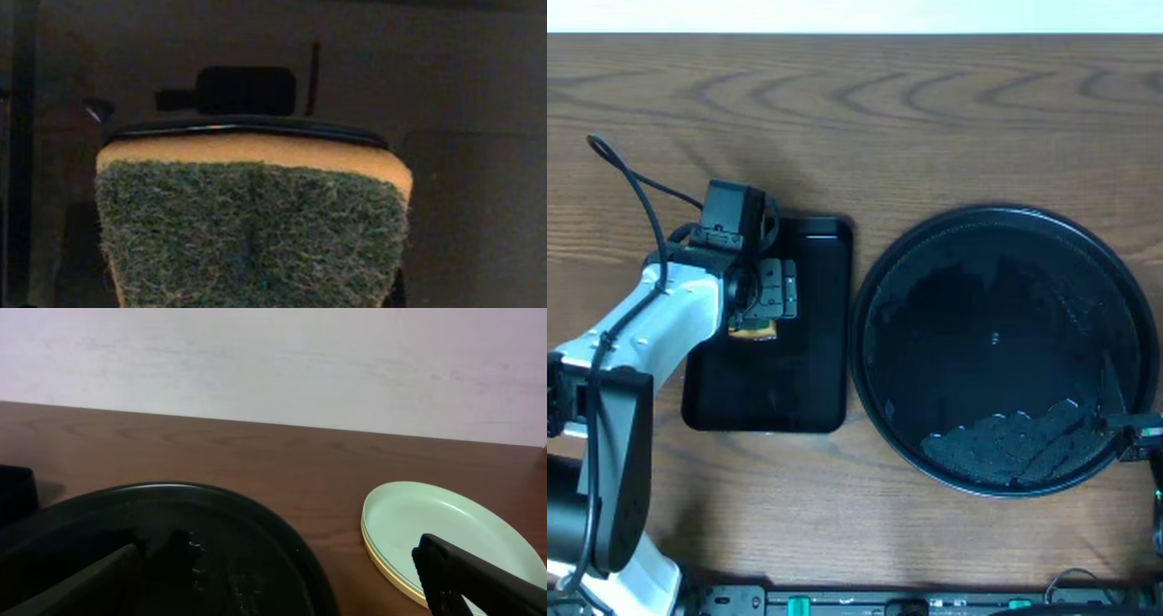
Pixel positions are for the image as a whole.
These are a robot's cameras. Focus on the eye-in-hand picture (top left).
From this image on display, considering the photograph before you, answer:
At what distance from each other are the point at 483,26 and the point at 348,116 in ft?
0.117

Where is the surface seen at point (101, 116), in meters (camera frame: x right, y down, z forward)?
(-0.038, -0.008, 0.100)

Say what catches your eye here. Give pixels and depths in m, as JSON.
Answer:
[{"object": "green-faced yellow sponge", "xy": [253, 268], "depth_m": 0.082}]

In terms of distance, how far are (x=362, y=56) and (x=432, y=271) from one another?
0.172 feet

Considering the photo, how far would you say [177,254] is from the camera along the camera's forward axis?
0.080m

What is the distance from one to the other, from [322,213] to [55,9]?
7.1 centimetres

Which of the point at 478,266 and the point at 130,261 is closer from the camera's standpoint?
the point at 130,261

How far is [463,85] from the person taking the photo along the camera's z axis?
0.353 feet

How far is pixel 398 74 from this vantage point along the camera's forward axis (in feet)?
0.348

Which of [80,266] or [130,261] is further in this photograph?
[80,266]

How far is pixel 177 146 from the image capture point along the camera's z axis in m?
0.082

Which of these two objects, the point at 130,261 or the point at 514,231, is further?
the point at 514,231

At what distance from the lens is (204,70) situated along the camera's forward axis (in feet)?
0.333

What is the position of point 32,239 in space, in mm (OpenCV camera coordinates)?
(-55, 19, 101)

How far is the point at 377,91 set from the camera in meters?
0.106

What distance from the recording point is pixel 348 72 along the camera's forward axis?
0.105 metres

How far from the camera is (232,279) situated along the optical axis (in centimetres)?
8.2
